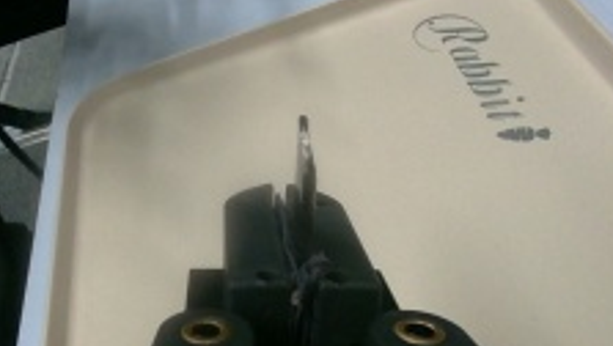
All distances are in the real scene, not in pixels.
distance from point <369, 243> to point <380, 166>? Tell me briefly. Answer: Somewhere around 4.2 centimeters.
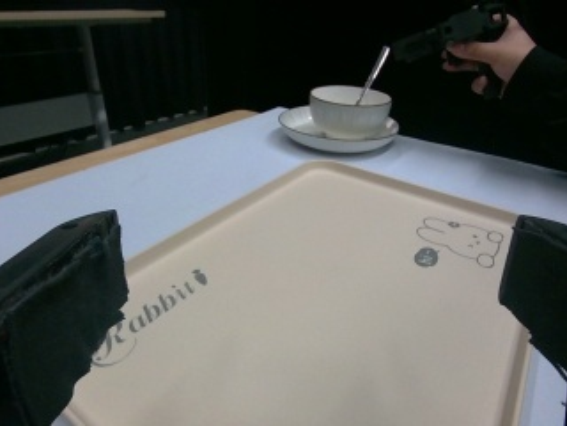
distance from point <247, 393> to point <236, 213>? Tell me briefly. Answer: Somewhere around 19.8 centimeters.
